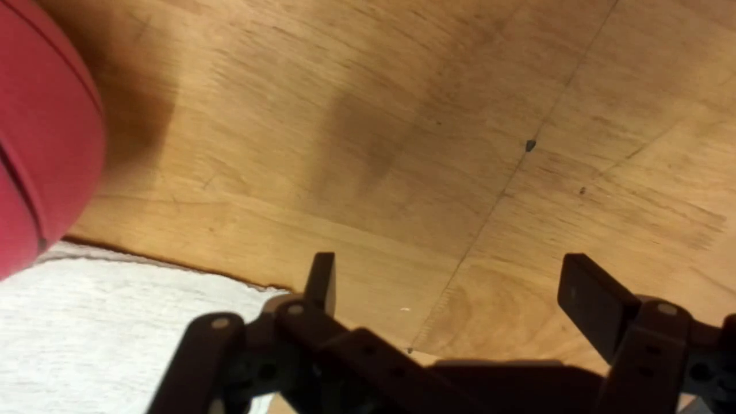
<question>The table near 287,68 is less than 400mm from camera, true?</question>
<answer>yes</answer>
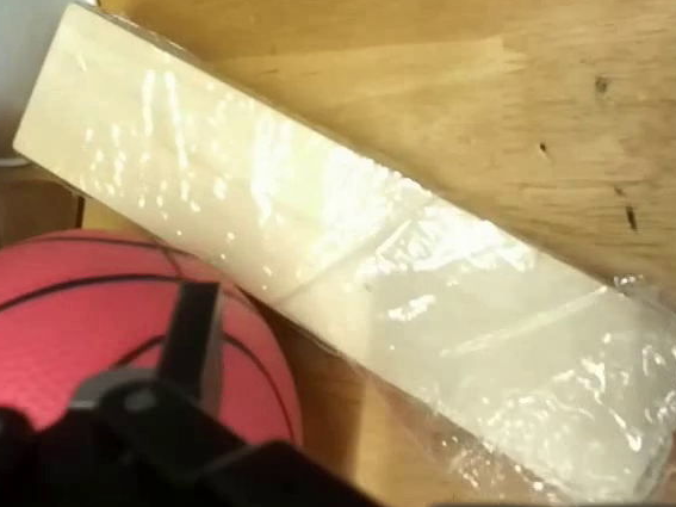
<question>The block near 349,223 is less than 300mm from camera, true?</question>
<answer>yes</answer>
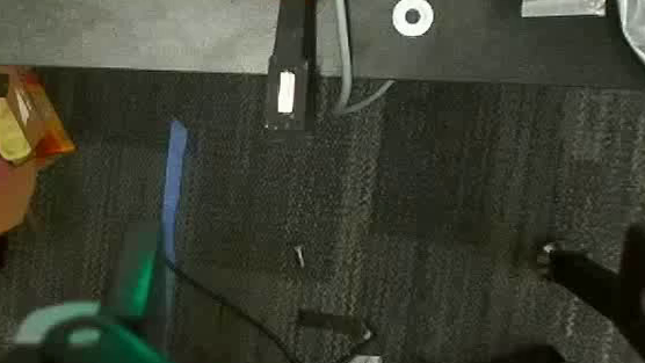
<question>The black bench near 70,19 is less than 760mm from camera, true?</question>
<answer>yes</answer>
